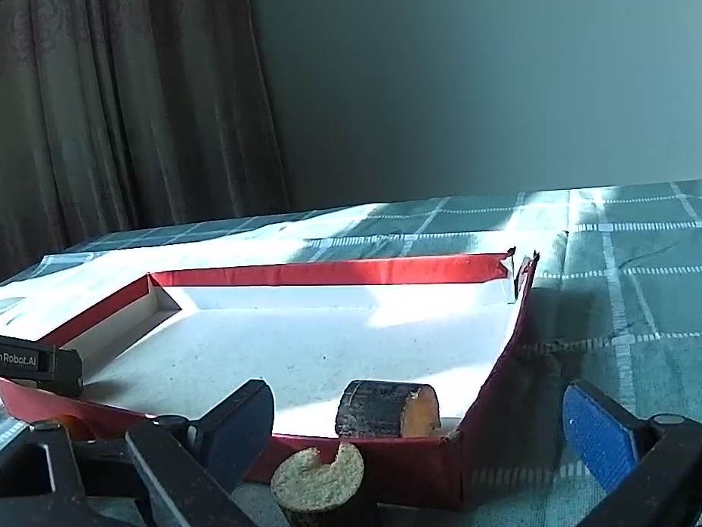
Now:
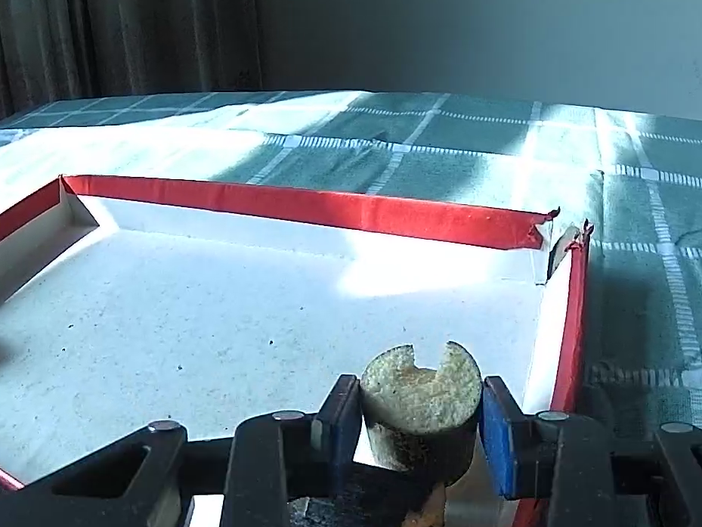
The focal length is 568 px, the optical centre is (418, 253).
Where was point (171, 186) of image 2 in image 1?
[240, 271]
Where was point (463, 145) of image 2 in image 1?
[459, 229]
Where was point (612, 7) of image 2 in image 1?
[590, 104]
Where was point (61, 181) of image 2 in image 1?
[148, 277]
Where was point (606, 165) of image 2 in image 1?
[571, 227]
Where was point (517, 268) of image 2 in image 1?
[493, 295]
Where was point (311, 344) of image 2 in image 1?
[352, 355]
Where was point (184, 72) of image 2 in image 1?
[220, 210]
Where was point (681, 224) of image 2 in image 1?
[626, 255]
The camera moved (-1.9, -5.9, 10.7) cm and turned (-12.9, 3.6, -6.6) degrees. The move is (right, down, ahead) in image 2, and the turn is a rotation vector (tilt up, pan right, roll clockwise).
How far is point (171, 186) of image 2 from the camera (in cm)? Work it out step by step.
Same point in image 1: (240, 271)
Lens distortion: too large to triangulate
Estimated depth ≈ 30.2 cm
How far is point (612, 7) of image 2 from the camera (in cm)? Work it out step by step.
Same point in image 1: (590, 104)
Lens distortion: too large to triangulate
Estimated depth ≈ 89.1 cm
